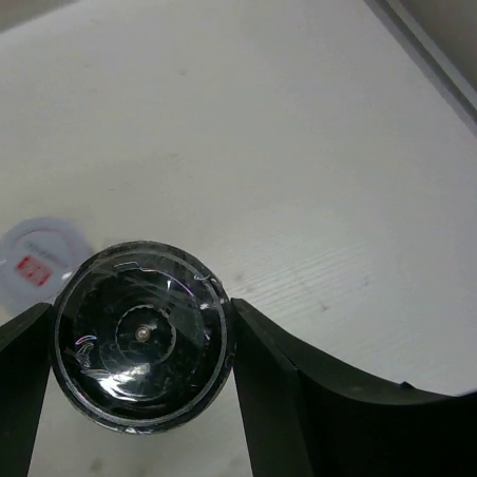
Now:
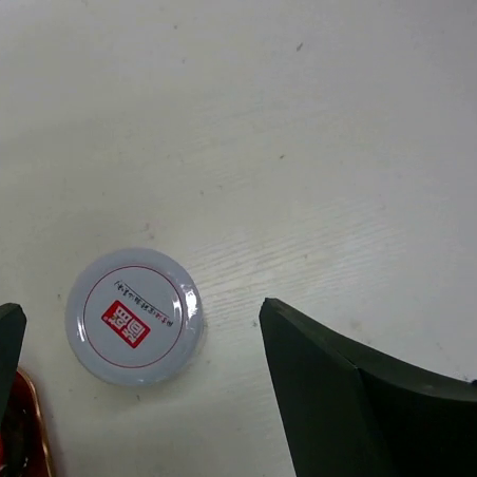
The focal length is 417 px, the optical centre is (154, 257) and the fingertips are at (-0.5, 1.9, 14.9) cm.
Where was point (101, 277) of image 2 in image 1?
[16, 239]
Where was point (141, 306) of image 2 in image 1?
[44, 257]
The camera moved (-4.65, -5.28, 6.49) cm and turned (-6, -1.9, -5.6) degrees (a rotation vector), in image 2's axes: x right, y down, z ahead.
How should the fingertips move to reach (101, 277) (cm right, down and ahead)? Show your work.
In image 1: (16, 239)
Lens distortion: small
With the camera's turn undone = (16, 239) rotated by (6, 1.9, 5.6) degrees = (34, 183)
Disparity in y = 183 − 277 = -94 px
Pixels from centre = 183 − 257 = -74 px
Depth = (focal length × move down − pixels from centre × move ahead) / disparity = (417 × (-5.28) − (-74) × 6.49) / (-94) = (-2201.76 − (-480.26)) / (-94) = -1721.5 / (-94) = 18.3 cm
Right of the camera = (x − centre x) × depth / focal length = (101 − 154) × 18.3 / 417 = -2.3 cm
Down from the camera = (y − centre y) × depth / focal length = (277 − 257) × 18.3 / 417 = 0.9 cm
Offset = (right, down, depth) − fingertips = (-2.3, 0.9, 18.3) − (-0.5, 1.9, 14.9) = (-1.8, -1.0, 3.4) cm
Would the fingertips close on that exact spot? no
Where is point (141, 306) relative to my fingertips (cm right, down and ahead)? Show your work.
In image 1: (44, 257)
Lens distortion: small
With the camera's turn undone = (44, 257) rotated by (6, 1.9, 5.6) degrees = (61, 203)
Disparity in y = 203 − 306 = -103 px
Pixels from centre = 203 − 257 = -54 px
Depth = (focal length × move down − pixels from centre × move ahead) / disparity = (417 × (-5.28) − (-54) × 6.49) / (-103) = (-2201.76 − (-350.46)) / (-103) = -1851.3 / (-103) = 18.0 cm
Right of the camera = (x − centre x) × depth / focal length = (141 − 154) × 18.0 / 417 = -0.6 cm
Down from the camera = (y − centre y) × depth / focal length = (306 − 257) × 18.0 / 417 = 2.1 cm
Offset = (right, down, depth) − fingertips = (-0.6, 2.1, 18.0) − (-0.5, 1.9, 14.9) = (-0.1, 0.2, 3.1) cm
Would the fingertips close on that exact spot? no
